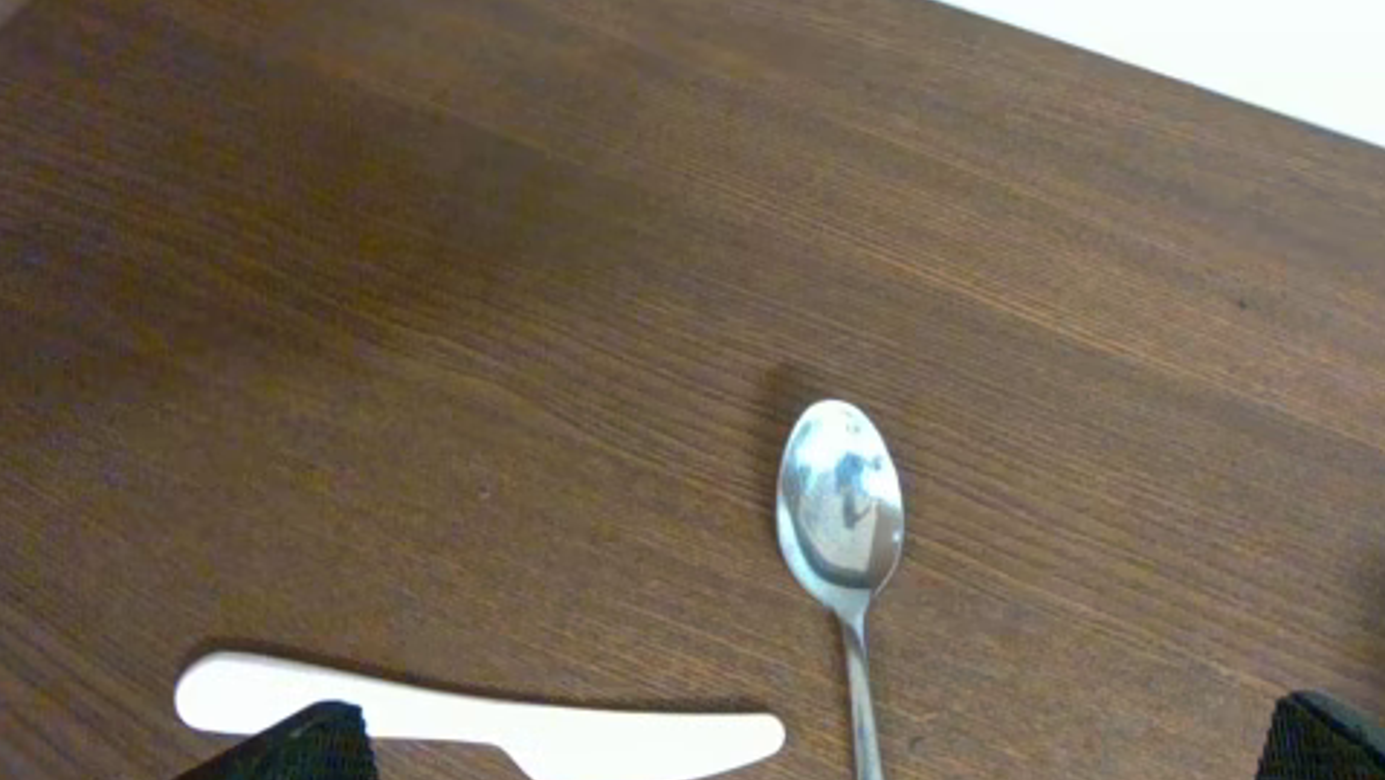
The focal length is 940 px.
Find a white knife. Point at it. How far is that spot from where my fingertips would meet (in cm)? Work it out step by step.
Where the fingertips would meet: at (817, 751), depth ≈ 9.5 cm
White knife: at (586, 749), depth ≈ 27.6 cm
Ahead = object depth − fingertip depth = 27.6 − 9.5 = 18.1 cm
Right of the fingertips ≈ -7.0 cm
Down from the fingertips ≈ 6.4 cm
Distance = √(ahead² + right² + down²) = √(18.1² + (-7.0)² + 6.4²) = 20.4 cm
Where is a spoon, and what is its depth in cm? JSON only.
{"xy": [838, 482], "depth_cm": 29.6}
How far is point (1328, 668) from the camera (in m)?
0.300
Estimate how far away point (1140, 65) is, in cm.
41.4
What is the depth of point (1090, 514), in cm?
31.9
